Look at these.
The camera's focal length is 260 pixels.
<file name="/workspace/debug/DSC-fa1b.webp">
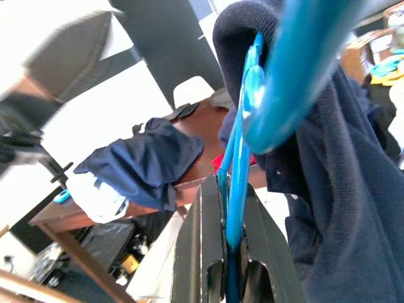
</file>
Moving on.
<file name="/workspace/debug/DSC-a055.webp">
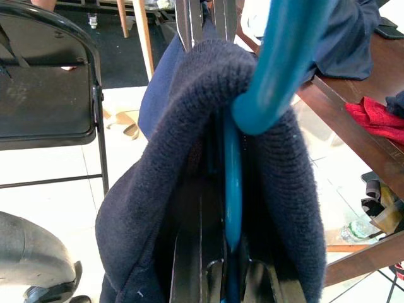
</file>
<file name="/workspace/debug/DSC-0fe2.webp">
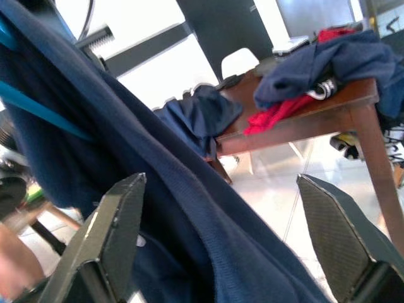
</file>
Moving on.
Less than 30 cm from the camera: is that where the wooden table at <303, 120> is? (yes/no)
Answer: no
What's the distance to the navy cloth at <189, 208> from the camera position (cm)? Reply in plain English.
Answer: Around 11.3 cm.
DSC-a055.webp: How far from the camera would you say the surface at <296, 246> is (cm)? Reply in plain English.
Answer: Roughly 6.2 cm.
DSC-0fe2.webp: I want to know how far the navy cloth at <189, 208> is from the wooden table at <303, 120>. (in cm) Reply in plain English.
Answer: The distance is about 54.3 cm.
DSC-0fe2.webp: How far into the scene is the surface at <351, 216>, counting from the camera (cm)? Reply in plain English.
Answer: I'd say 7.8 cm.
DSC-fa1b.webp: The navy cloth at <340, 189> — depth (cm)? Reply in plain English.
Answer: Close to 10.8 cm.
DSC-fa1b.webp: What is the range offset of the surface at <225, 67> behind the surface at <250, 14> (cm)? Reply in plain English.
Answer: The surface at <225, 67> is 3.1 cm farther back.
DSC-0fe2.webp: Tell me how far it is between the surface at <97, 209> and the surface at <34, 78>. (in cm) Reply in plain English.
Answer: I'd say 10.6 cm.
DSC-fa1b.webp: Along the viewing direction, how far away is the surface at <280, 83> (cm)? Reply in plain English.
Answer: Depth: 5.6 cm.
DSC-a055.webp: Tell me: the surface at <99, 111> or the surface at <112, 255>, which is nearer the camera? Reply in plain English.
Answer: The surface at <112, 255>, I think.
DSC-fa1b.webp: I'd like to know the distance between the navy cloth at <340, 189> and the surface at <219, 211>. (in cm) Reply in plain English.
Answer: Approximately 6.3 cm.
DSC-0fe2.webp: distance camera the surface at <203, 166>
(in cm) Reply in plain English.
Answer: It's 16.8 cm away.
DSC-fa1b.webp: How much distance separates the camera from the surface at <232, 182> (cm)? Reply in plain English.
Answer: Roughly 6.7 cm from the viewpoint.
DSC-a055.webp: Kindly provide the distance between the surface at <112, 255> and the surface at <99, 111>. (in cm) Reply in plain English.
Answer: Estimated: 69.4 cm.
